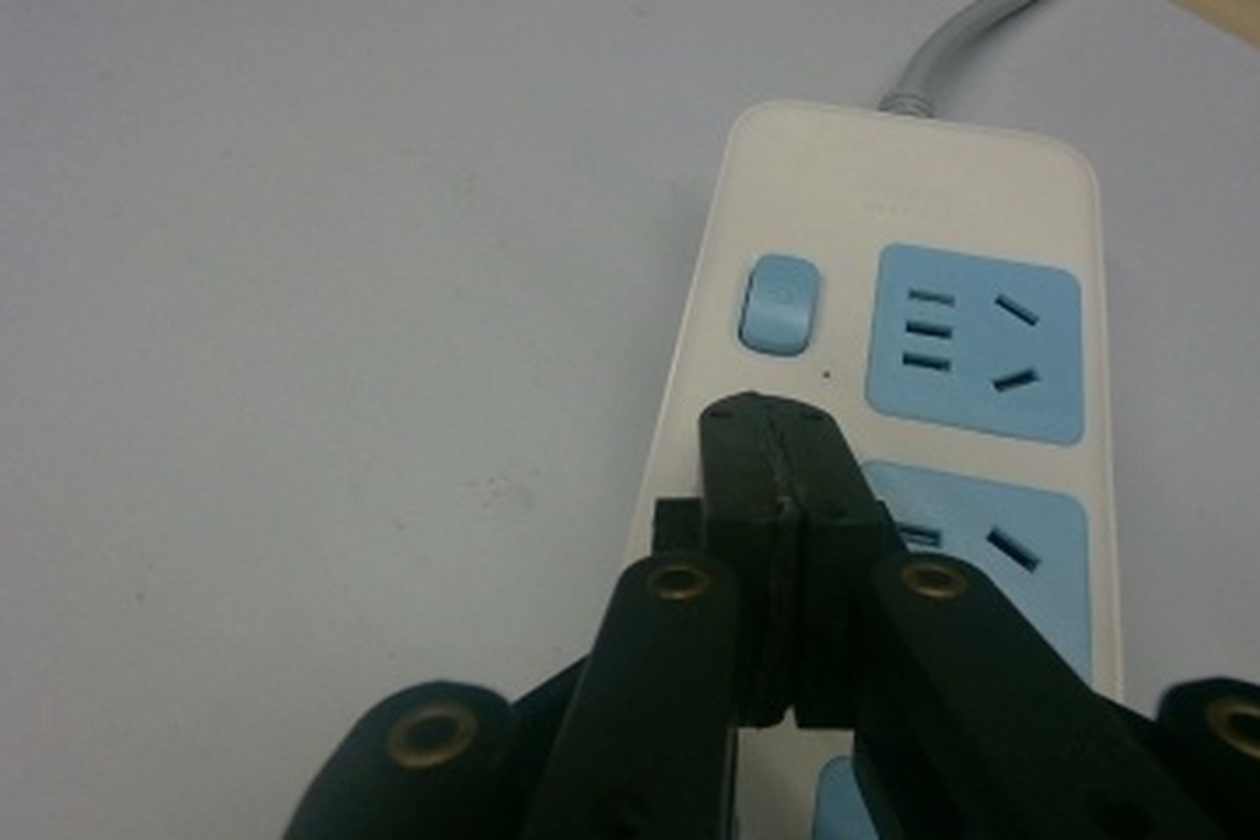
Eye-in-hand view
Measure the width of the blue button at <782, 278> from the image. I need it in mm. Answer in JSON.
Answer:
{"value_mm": 11}
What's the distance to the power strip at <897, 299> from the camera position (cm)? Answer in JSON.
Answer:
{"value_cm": 13}
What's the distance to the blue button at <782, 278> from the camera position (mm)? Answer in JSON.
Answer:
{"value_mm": 127}
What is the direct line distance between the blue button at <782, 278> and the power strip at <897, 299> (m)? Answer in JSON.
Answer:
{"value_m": 0.02}
